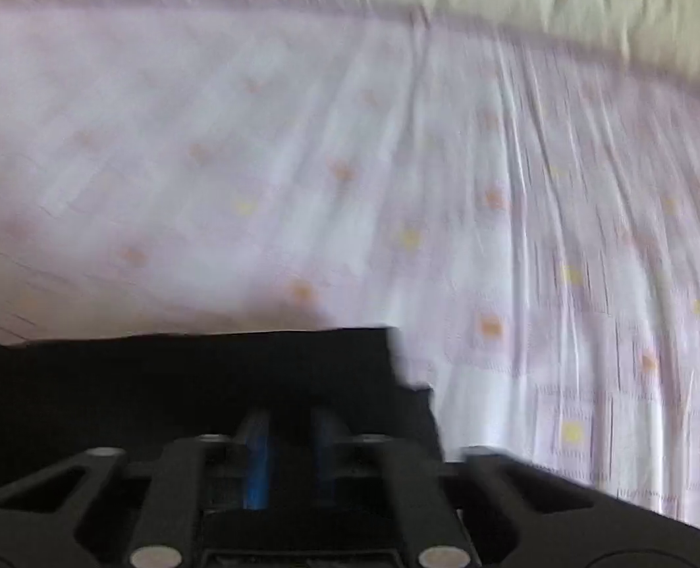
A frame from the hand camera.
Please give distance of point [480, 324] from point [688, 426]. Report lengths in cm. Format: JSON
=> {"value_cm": 11.3}
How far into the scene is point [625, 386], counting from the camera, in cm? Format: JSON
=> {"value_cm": 19.1}
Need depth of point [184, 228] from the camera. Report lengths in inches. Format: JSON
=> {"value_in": 8.9}
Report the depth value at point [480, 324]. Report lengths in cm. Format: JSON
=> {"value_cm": 20.7}
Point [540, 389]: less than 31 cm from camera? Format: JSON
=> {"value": true}
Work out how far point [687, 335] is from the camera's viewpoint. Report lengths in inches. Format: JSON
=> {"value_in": 8.2}
